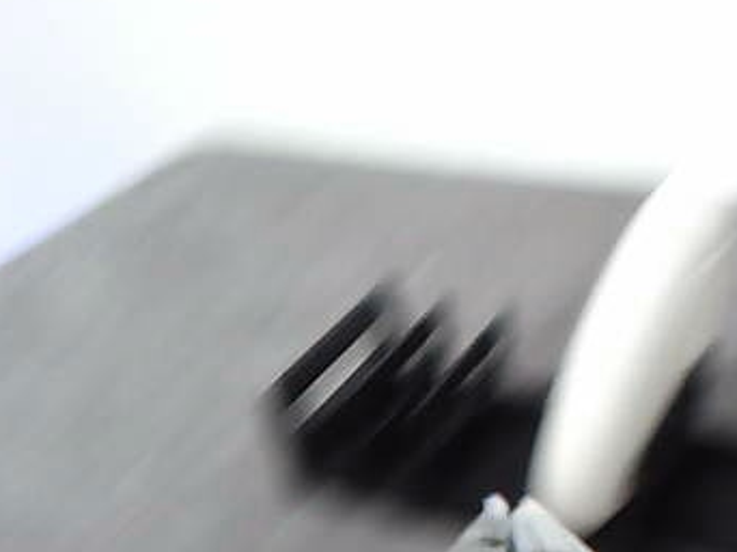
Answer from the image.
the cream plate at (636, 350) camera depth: 39.4 centimetres
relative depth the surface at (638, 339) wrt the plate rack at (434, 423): -20.3 centimetres
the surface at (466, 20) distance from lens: 87.9 centimetres
